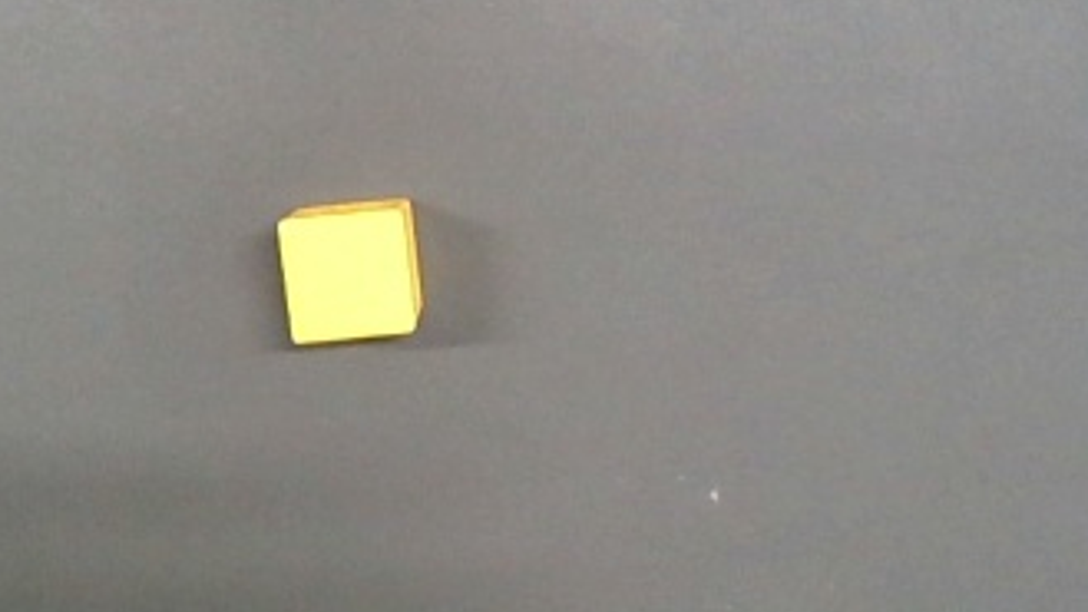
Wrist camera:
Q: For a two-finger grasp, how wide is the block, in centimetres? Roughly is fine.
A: 5 centimeters.
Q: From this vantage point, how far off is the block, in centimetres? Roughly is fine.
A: 50 centimeters.
